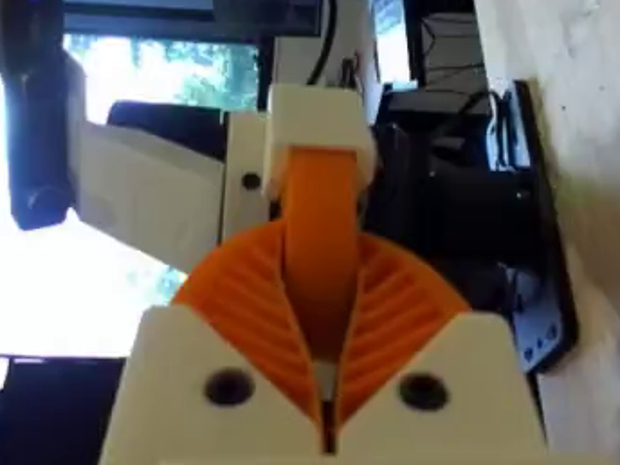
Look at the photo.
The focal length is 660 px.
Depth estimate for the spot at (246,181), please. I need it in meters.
approximately 0.267 meters
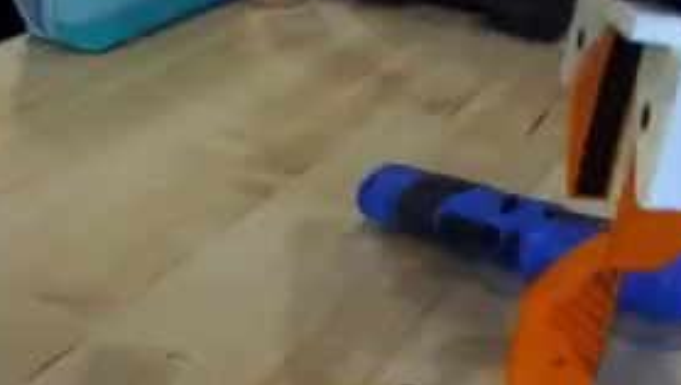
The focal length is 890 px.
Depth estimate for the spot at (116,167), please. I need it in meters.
approximately 0.612 meters
